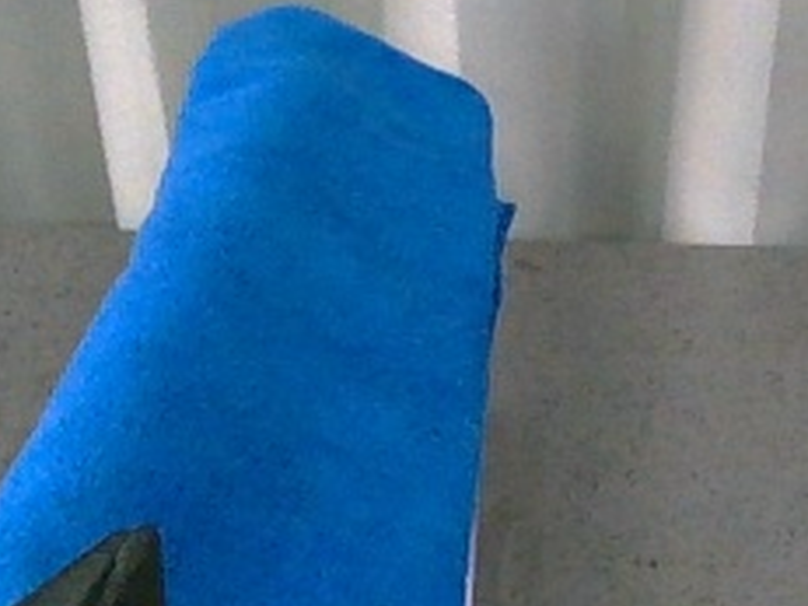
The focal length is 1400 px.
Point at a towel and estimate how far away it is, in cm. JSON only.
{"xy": [302, 450], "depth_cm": 33.2}
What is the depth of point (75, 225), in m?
0.700
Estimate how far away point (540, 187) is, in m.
0.695
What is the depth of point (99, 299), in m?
0.642
